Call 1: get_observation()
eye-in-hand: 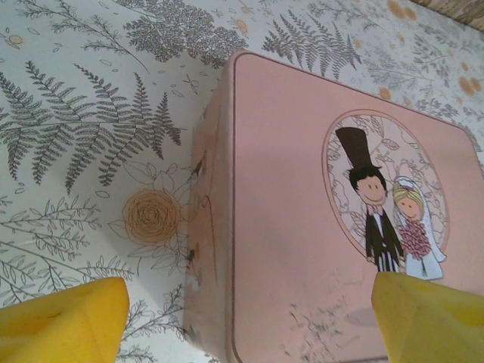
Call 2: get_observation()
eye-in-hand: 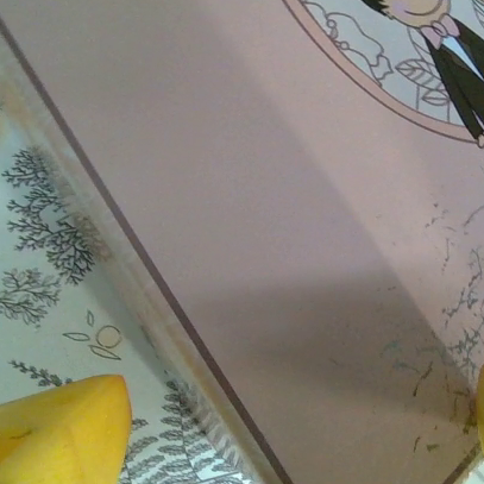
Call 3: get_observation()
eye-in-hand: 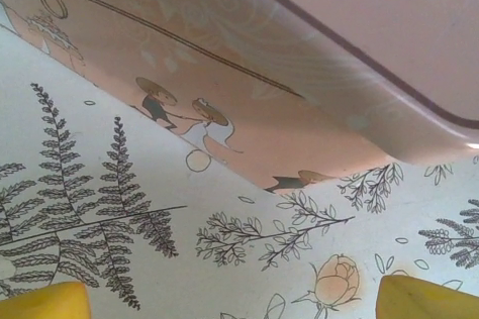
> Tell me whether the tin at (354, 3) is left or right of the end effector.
Right
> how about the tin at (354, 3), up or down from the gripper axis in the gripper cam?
Up
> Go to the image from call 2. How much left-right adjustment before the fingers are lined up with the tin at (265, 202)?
7 millimetres left
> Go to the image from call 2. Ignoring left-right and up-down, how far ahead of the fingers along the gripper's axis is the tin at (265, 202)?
15 millimetres
